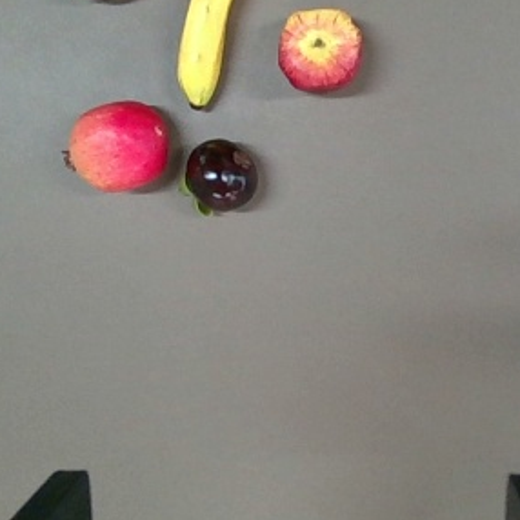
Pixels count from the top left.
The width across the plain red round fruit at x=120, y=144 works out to 3.0 inches.
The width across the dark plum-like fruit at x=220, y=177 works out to 2.2 inches.
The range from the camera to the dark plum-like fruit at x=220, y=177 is 22.6 inches.
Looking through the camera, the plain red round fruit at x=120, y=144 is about 22.1 inches away.
